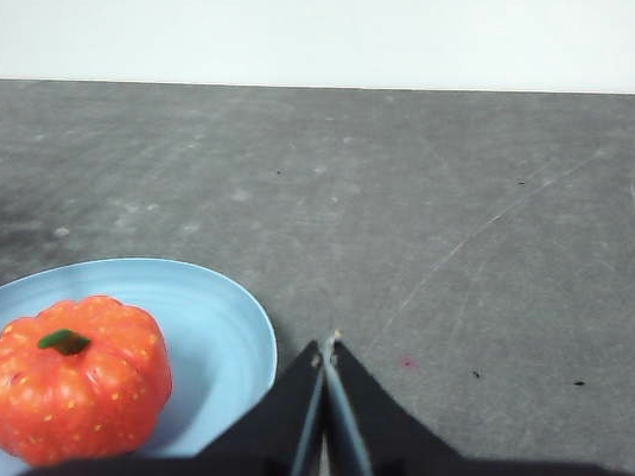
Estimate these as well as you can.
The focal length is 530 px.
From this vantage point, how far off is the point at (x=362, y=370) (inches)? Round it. About 4 in from the camera.
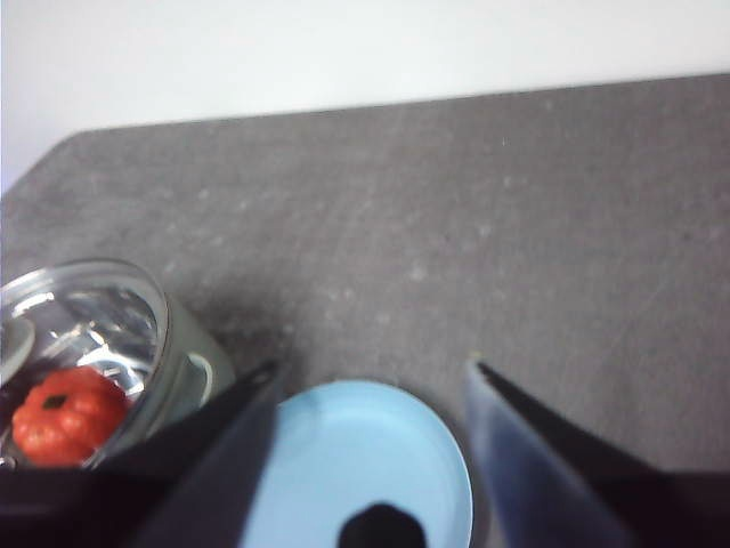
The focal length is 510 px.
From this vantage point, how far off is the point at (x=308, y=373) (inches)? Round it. About 19 in from the camera.
